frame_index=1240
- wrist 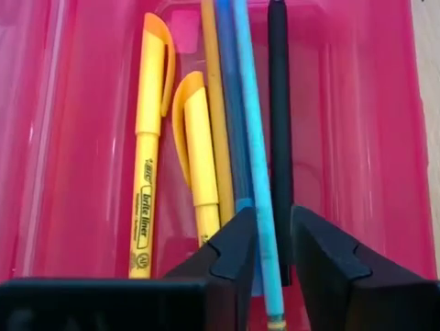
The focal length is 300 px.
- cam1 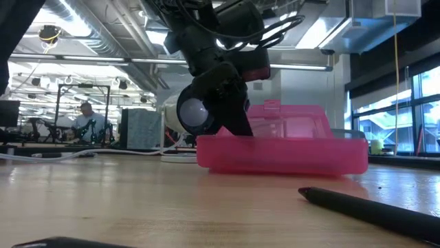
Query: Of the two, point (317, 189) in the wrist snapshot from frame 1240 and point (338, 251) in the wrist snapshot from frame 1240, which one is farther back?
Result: point (317, 189) in the wrist snapshot from frame 1240
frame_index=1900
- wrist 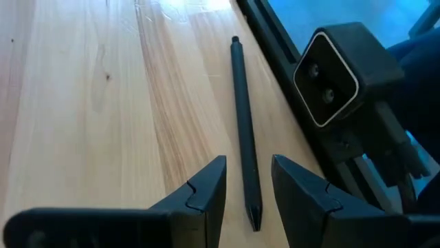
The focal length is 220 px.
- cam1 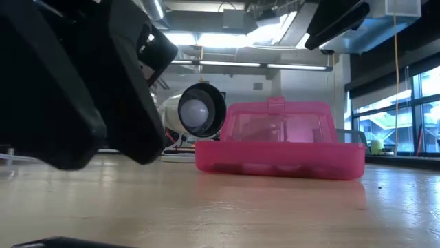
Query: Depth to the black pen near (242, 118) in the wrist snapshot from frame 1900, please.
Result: 152 millimeters
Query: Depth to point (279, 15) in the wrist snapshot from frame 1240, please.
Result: 129 millimeters
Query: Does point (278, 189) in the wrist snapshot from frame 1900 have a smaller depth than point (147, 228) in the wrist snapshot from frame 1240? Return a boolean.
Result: true
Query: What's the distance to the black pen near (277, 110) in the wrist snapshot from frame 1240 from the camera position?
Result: 120 millimeters
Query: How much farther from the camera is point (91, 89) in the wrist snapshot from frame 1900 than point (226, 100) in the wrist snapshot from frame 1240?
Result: 47 millimeters
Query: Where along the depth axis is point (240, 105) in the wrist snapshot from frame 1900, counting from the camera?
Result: 156 millimeters
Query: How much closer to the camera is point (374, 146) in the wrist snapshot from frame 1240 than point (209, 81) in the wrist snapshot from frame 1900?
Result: 41 millimeters
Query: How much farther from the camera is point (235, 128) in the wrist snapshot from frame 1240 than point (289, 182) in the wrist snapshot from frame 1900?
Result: 34 millimeters
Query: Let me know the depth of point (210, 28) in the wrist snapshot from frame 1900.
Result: 199 millimeters
